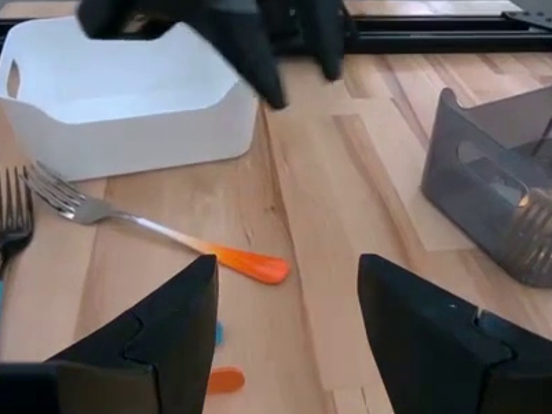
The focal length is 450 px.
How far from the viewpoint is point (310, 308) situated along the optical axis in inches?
10.93

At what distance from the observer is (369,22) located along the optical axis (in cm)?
56.8

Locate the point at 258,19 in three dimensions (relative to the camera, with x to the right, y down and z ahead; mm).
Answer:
(-9, -89, 210)

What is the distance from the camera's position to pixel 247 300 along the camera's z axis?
0.278 metres

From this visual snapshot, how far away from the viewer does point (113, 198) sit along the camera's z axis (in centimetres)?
33.4

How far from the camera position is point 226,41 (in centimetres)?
19.9

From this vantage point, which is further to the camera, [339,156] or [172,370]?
[339,156]

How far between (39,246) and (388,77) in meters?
0.393

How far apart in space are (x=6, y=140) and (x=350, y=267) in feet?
1.021

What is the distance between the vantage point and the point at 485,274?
0.308 metres

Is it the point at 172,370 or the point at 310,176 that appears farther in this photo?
the point at 310,176

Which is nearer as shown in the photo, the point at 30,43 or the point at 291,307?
the point at 291,307

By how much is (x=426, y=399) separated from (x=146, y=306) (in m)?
0.050

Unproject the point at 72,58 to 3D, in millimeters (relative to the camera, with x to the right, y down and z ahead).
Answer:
(-186, -136, 392)

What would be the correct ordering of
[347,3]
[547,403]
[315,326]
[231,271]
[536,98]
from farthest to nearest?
[347,3] > [536,98] > [231,271] > [315,326] > [547,403]

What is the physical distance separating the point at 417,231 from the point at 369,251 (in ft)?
0.144

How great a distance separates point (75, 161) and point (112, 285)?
4.27 inches

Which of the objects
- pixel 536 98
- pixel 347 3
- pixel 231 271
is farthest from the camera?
pixel 347 3

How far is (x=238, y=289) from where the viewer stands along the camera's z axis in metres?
0.284

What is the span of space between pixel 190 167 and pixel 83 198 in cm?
8.8

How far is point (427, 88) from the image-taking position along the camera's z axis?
488 millimetres

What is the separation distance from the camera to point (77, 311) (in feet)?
0.862

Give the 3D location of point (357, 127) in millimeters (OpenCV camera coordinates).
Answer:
(76, -76, 424)
